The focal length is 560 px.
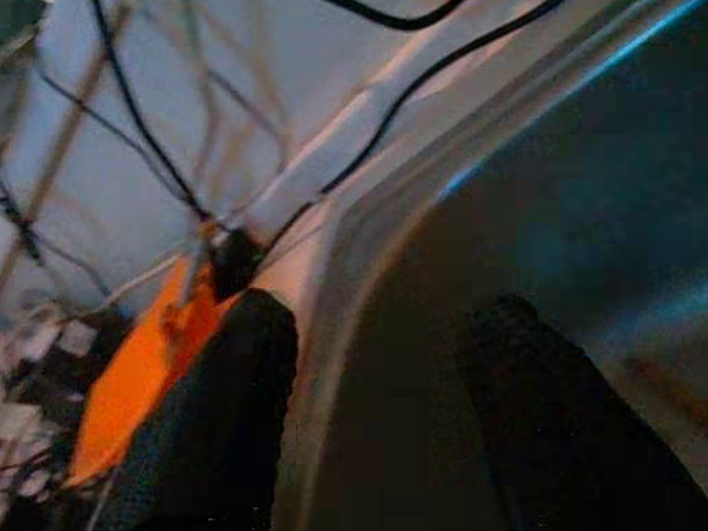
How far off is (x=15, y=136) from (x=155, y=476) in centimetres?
47.1

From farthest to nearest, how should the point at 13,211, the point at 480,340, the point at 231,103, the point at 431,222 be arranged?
the point at 13,211 > the point at 231,103 > the point at 431,222 > the point at 480,340

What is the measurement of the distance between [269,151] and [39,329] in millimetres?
469

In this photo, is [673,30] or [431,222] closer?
[673,30]

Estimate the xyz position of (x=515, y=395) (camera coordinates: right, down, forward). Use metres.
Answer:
(0.023, 0.018, 0.079)

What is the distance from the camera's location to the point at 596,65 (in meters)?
0.262

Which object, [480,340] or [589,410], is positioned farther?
[480,340]

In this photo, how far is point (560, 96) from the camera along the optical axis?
273mm

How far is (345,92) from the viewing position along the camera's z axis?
383 millimetres

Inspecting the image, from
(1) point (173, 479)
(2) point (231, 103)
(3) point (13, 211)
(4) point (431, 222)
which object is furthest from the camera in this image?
(3) point (13, 211)

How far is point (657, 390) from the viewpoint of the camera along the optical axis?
340 millimetres

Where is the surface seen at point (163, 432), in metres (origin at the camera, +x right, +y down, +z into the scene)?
(-0.023, 0.020, 0.066)

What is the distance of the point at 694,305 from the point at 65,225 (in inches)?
21.02

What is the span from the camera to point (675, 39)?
0.786 feet

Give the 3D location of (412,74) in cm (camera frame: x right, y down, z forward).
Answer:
(3.7, -12.2, 36.3)

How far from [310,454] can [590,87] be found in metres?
0.222

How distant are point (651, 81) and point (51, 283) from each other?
25.33 inches

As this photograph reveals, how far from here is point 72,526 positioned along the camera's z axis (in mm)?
522

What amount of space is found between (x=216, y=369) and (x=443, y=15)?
309 mm

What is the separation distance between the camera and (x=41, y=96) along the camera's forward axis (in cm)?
40.6

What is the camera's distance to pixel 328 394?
304 millimetres

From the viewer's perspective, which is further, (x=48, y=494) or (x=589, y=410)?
(x=48, y=494)

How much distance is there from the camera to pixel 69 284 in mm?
645
